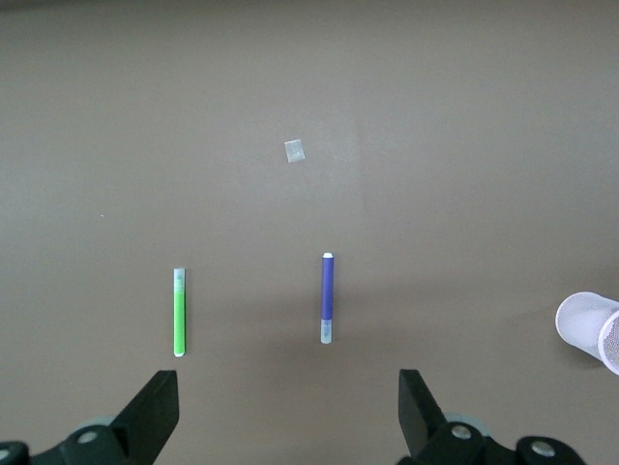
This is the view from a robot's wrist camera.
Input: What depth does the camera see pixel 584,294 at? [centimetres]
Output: 53
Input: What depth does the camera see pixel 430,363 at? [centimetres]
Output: 55
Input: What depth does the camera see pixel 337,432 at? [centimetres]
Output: 56
